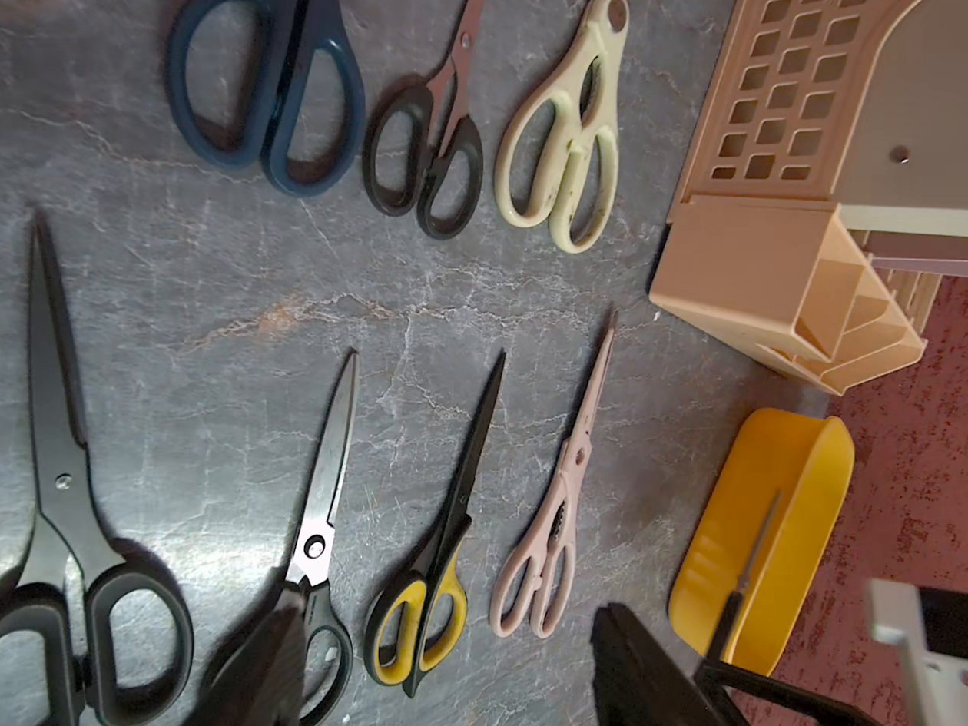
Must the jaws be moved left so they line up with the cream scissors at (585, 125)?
No.
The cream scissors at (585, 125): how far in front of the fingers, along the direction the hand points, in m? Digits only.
0.224
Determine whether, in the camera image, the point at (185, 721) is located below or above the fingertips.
Below.
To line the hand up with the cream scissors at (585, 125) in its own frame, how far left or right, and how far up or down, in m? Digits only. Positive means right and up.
[0.071, 0.059]
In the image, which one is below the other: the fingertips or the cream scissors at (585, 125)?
The fingertips.
